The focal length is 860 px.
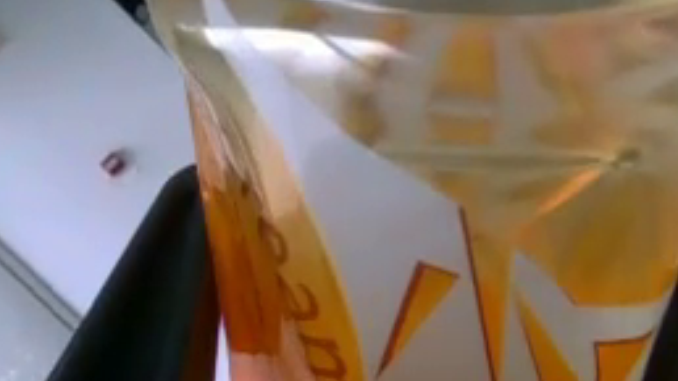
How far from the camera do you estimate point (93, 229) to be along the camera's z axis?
145.02 inches

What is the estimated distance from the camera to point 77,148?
143.71 inches

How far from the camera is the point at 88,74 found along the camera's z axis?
11.920 ft

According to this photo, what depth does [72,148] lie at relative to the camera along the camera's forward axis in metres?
3.647

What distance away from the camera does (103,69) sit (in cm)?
363.7
